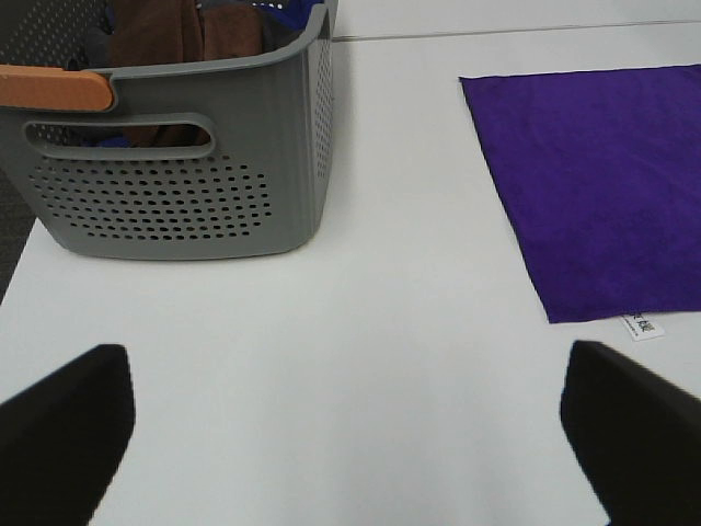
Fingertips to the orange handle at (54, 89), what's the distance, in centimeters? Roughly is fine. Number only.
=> 28
